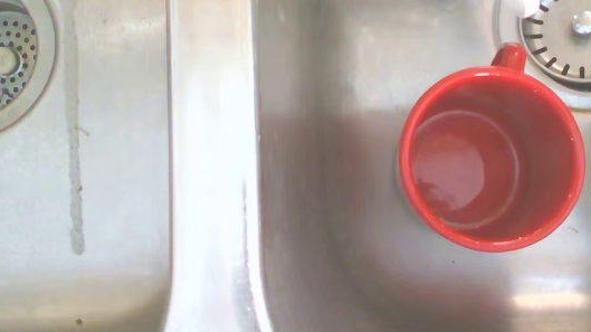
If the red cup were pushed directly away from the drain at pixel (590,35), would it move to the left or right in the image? left
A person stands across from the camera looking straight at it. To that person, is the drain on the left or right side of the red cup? left
